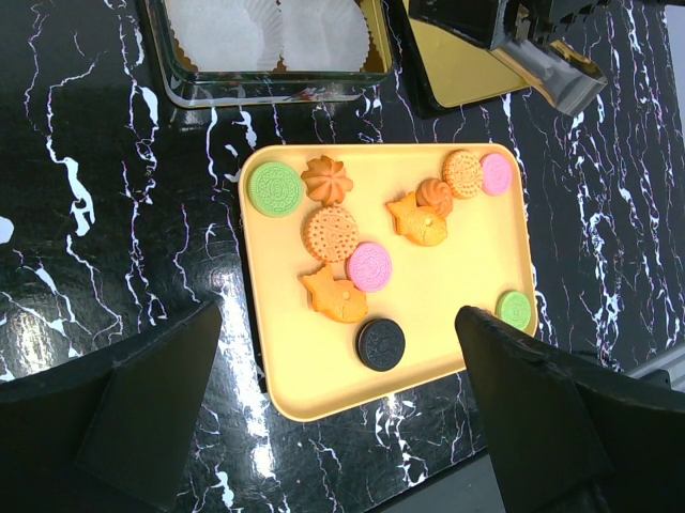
[INFO] pixel (457, 73) range from camera (meters): 0.434
[INFO] pixel (348, 437) camera distance (meters): 0.362
[INFO] farther of pixel (371, 406) and pixel (496, 296): pixel (496, 296)
[INFO] more distant: pixel (648, 47) or pixel (530, 193): pixel (648, 47)
[INFO] Euclidean pixel (371, 406)–pixel (457, 73) (meters): 0.346
